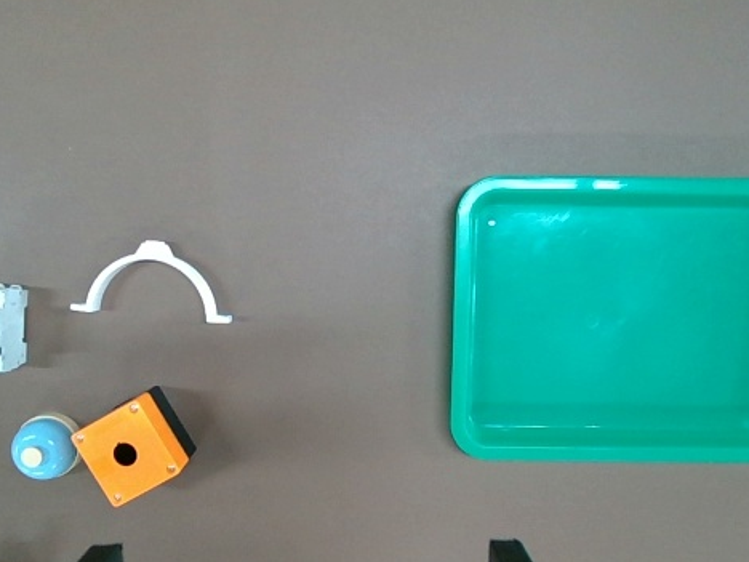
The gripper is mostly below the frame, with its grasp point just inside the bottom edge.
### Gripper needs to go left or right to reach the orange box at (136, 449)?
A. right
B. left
B

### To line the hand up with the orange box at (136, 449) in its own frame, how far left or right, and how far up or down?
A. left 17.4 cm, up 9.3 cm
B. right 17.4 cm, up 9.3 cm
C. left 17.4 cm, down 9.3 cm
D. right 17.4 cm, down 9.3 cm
C

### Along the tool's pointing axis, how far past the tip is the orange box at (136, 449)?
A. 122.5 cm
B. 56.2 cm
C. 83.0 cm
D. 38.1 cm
D

